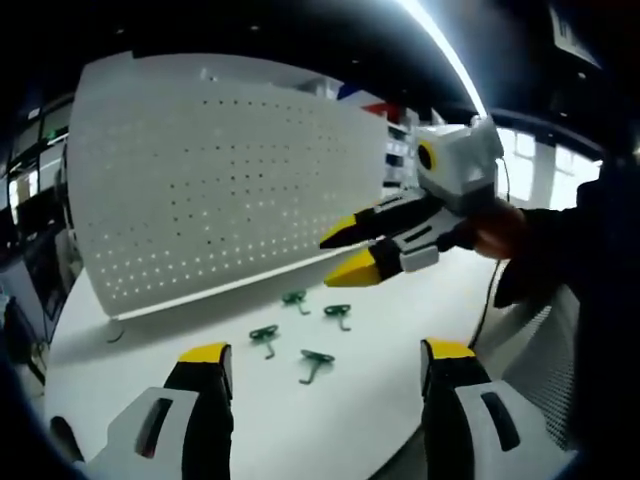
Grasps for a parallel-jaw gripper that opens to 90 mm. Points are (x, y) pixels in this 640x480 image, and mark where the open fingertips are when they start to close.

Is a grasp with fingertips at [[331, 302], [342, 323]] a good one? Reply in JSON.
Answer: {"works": true}

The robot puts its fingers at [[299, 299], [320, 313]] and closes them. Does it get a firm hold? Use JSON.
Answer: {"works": false, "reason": "finger_hits_object"}

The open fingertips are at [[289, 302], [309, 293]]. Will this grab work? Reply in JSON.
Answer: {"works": false, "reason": "finger_hits_object"}

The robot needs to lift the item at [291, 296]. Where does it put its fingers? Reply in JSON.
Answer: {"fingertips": [[281, 293], [299, 306]]}

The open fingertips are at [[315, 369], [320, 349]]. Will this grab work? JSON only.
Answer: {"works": true}

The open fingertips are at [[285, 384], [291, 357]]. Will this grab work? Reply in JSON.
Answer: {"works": false, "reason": "misses"}

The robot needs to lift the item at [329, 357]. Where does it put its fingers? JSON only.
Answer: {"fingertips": [[314, 370], [316, 348]]}

